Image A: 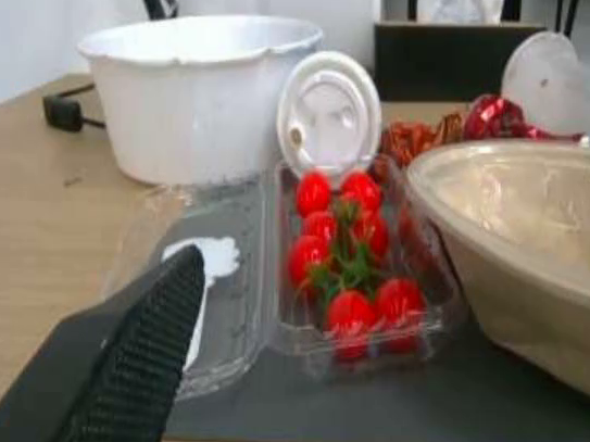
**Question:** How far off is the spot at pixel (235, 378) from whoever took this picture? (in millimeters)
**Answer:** The picture puts the spot at pixel (235, 378) at a depth of 253 mm.

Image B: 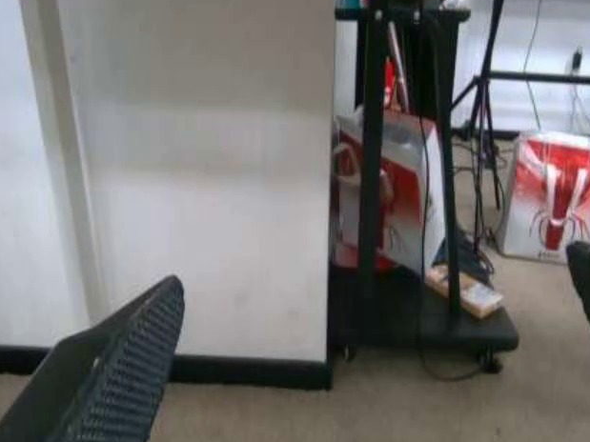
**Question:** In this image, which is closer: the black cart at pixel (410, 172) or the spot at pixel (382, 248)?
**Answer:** Between the black cart at pixel (410, 172) and the spot at pixel (382, 248), the one that comes first in depth is the black cart at pixel (410, 172).

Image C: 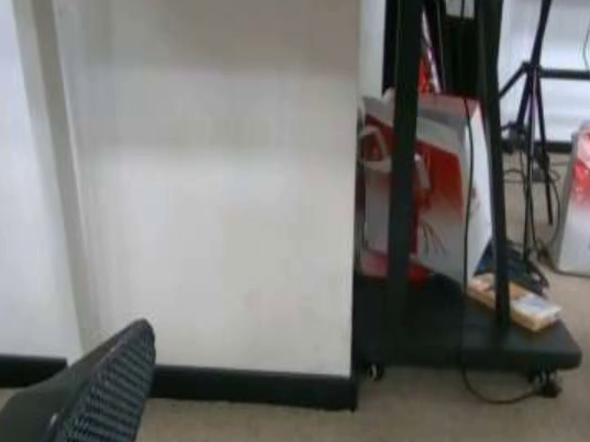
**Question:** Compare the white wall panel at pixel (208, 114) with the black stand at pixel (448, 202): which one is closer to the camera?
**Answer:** In the depth comparison of the white wall panel at pixel (208, 114) and the black stand at pixel (448, 202), the closer one is the white wall panel.

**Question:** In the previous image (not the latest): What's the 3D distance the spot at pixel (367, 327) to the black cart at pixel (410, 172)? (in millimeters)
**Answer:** The direct distance between the spot at pixel (367, 327) and the black cart at pixel (410, 172) works out to 272 mm.

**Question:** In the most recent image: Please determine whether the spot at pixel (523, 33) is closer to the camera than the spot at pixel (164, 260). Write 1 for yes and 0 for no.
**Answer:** 0

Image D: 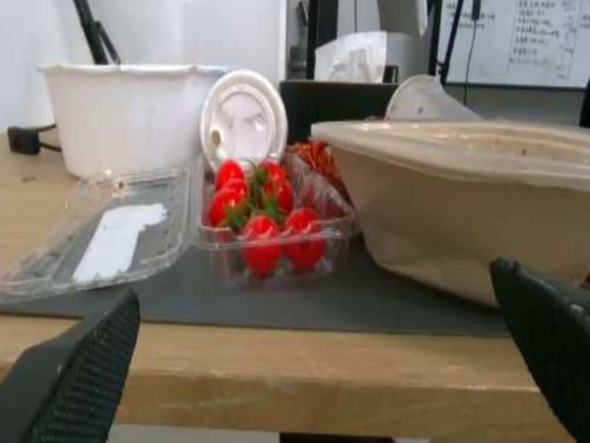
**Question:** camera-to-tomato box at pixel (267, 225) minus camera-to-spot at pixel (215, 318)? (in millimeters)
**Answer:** The depth gap between the spot at pixel (215, 318) and the farther tomato box at pixel (267, 225) is 40 mm.

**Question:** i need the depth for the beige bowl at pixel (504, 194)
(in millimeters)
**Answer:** From where the picture was taken, the beige bowl at pixel (504, 194) is about 193 mm away.

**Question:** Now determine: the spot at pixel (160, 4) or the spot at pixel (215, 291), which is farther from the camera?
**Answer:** Comparing the spot at pixel (215, 291) and the spot at pixel (160, 4), the more distant object is the spot at pixel (160, 4).

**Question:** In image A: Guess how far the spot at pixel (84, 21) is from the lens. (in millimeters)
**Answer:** As far as I can tell, the spot at pixel (84, 21) is 865 mm from the camera.

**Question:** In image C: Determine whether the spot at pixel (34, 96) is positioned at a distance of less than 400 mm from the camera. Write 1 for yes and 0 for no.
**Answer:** 0

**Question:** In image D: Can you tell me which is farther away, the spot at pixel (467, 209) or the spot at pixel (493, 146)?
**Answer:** Checking the spot at pixel (467, 209) against the spot at pixel (493, 146), the farther from the camera turns out to be the spot at pixel (493, 146).

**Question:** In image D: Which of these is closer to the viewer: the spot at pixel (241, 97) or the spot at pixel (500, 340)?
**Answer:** Comparing the spot at pixel (241, 97) and the spot at pixel (500, 340), the smaller distance from the camera belongs to the spot at pixel (500, 340).

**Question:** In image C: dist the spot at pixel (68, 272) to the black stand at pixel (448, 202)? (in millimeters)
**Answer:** The direct distance between the spot at pixel (68, 272) and the black stand at pixel (448, 202) works out to 676 mm.

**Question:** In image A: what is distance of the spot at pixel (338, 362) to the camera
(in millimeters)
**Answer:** The spot at pixel (338, 362) is at a depth of 276 mm.

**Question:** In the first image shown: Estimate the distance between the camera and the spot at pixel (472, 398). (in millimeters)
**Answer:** The spot at pixel (472, 398) lies at roughly 252 mm from the camera.

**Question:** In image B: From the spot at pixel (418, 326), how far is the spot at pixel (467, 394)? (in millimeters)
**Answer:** The segment joining the spot at pixel (418, 326) and the spot at pixel (467, 394) has a length of 149 mm.

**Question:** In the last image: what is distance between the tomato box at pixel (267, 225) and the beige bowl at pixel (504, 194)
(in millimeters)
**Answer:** In the real scene, the tomato box at pixel (267, 225) and the beige bowl at pixel (504, 194) are separated by 126 mm, point to point.

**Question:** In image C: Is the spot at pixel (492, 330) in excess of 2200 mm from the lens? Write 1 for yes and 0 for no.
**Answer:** 0

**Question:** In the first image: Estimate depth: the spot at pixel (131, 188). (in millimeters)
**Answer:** The camera sees the spot at pixel (131, 188) at a depth of 502 mm.

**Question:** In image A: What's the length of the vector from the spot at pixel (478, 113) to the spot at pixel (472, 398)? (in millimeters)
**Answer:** The straight-line distance between the spot at pixel (478, 113) and the spot at pixel (472, 398) is 262 mm.

